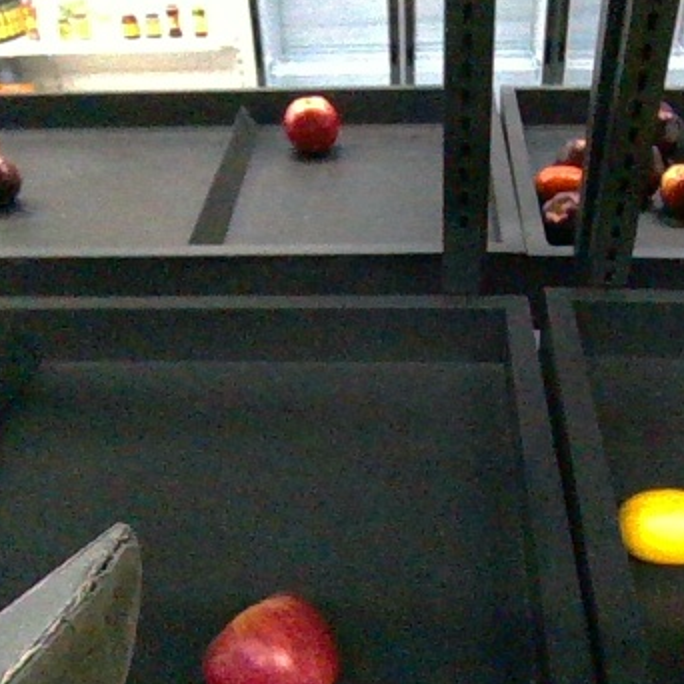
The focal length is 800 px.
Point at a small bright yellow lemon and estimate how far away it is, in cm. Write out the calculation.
Location: (675, 527)
Opposite edges: (676, 489), (676, 565)
Apparent span = 565 - 489 = 76 px
True span: about 5.9 cm
Depth = focal length * true span / apparent span = 800 * 5.9 / 76 = 62.1 cm
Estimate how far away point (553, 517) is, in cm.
59.9
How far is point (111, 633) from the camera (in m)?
0.090
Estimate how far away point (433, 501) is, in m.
0.693
